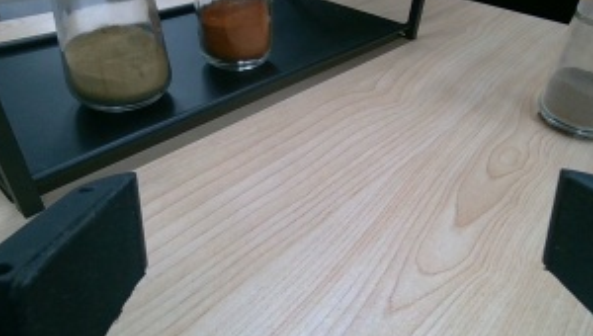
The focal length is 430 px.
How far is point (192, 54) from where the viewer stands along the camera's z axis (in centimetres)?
38.6

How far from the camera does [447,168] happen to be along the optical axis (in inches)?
11.07

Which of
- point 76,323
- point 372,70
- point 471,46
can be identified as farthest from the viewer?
point 471,46

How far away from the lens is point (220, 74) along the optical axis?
14.04 inches

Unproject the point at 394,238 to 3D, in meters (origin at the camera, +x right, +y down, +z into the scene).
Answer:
(0.051, 0.037, 0.225)

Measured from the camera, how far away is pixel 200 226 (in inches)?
8.69

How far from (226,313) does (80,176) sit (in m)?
0.135

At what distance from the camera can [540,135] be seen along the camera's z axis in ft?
1.065

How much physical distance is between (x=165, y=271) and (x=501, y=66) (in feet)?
1.263

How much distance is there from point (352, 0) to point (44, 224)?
57.9 centimetres

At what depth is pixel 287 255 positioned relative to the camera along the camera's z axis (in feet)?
0.685

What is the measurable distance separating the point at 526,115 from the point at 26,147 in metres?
0.365

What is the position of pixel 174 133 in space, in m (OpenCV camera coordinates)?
(-0.083, -0.024, 0.294)

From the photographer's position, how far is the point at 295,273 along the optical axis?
200 mm

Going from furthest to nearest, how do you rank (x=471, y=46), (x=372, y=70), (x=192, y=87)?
(x=471, y=46), (x=372, y=70), (x=192, y=87)

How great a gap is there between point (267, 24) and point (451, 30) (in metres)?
0.266

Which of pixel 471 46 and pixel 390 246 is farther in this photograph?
pixel 471 46

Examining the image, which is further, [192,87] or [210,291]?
[192,87]

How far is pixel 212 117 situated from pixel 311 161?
0.284 ft

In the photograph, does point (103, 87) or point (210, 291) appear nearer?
point (210, 291)

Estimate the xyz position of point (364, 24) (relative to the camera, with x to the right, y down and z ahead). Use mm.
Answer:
(77, -161, 481)

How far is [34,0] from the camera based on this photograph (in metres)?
1.407

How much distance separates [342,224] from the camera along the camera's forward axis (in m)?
0.231
